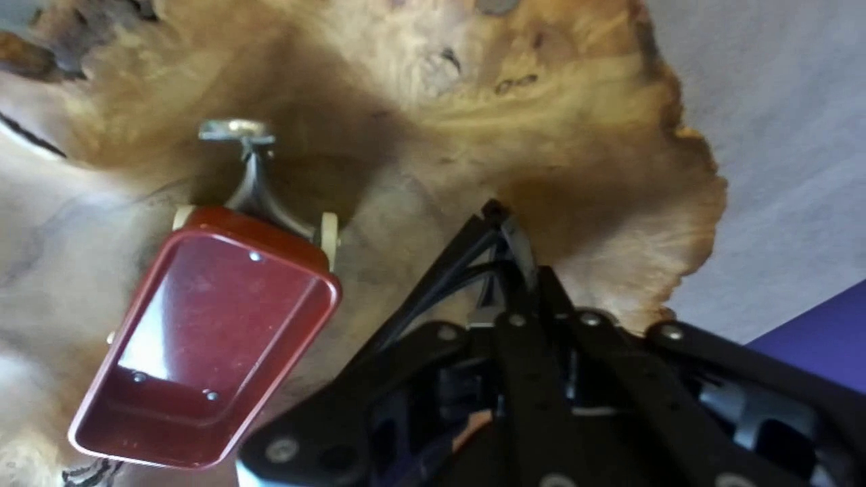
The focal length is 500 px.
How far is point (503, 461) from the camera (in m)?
0.08
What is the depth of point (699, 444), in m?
0.08
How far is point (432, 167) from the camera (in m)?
0.16
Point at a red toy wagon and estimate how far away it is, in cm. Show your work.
Pixel: (216, 332)
Edges: (145, 276), (307, 347)
Size in the image = √((307 - 145)² + (347 - 276)²) = 177 px
True size ≈ 5.1 cm
Depth = focal length × true size / size in the image = 500 × 5.1 / 177 = 14.4 cm
